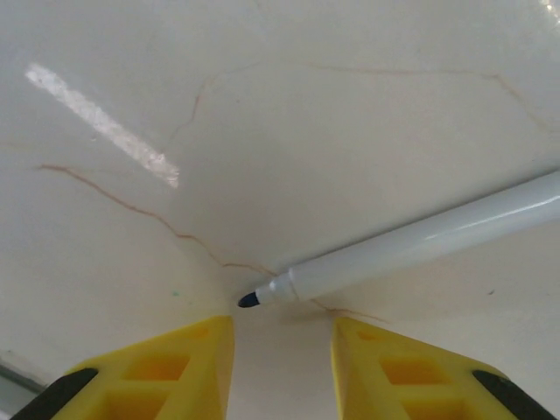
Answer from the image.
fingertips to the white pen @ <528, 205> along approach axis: 0.5 cm.
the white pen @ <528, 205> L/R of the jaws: Right.
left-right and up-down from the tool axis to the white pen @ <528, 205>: 5.9 cm right, 3.7 cm up.
